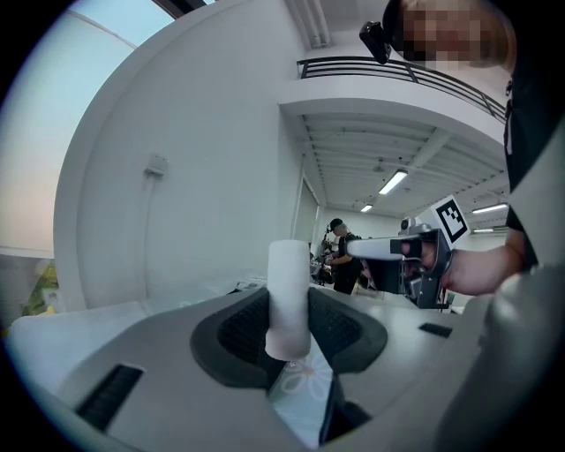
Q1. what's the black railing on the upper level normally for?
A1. Keeping people from falling off

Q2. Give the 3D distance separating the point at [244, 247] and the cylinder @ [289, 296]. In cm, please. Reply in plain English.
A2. As the crow flies, the point at [244, 247] to the cylinder @ [289, 296] is 109.0 centimetres.

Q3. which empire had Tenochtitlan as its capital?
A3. Tenochtitlan was the capital of the Aztec Empire.

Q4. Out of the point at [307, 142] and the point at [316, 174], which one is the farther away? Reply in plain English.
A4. Of the point at [307, 142] and the point at [316, 174], the more distant from the viewpoint is the point at [316, 174].

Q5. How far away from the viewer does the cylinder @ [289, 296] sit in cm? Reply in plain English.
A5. The estimated depth of the cylinder @ [289, 296] from the camera is 9.1 centimetres.

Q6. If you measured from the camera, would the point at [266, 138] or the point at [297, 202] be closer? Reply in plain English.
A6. Weighing the point at [266, 138] against the point at [297, 202] for camera distance, the nearer is the point at [266, 138].

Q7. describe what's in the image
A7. A fisheye view of a gripper holding a white cylindrical object in a bright white room, with a person at the right holding a device with a black-and-white marker and another person in the background.

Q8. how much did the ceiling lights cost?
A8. Can't tell from the photo

